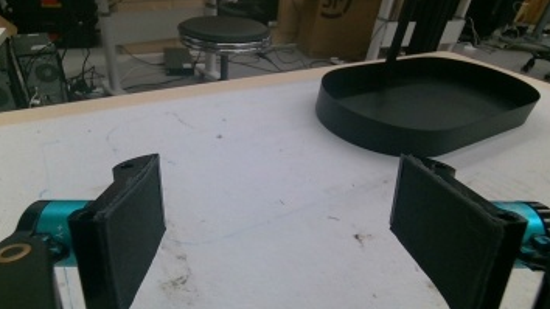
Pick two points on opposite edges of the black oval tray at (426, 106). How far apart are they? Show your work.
Physical size ≈ 24.1 cm
Edges: (316, 107), (532, 107)
Apparent size = 532 - 316 = 216 px
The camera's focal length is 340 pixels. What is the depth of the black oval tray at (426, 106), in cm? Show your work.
Depth = focal length * physical size / apparent size = 340 * 24.1 / 216 = 37.9 cm
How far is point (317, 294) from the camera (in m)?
0.19
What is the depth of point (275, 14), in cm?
267.5
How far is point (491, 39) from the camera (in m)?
3.32
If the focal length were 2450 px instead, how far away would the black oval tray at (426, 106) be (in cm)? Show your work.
Depth = focal length * physical size / apparent size = 2450 * 24.1 / 216 = 273.4 cm
